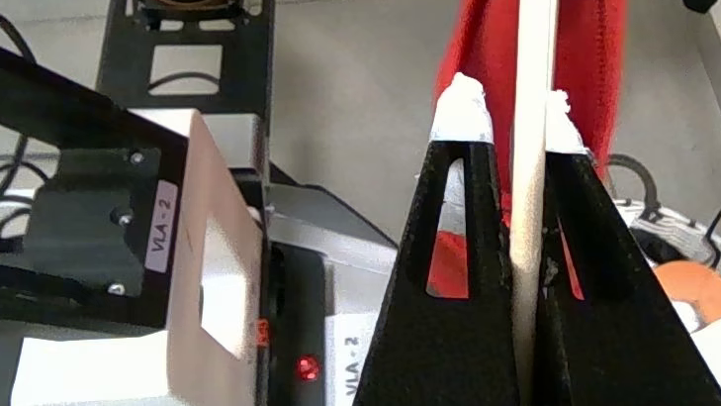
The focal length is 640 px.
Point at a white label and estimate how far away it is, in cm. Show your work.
Position in the image: (168, 191)
Edges: (154, 271), (170, 183)
Span in pixels = sqrt((170 - 154)^2 + (271 - 183)^2) = 89 px
Actual span: about 4.1 cm
Depth = focal length * actual span / span in pixels = 640 * 4.1 / 89 = 29.5 cm
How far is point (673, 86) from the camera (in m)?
1.149
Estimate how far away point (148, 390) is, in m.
0.279
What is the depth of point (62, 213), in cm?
27.0
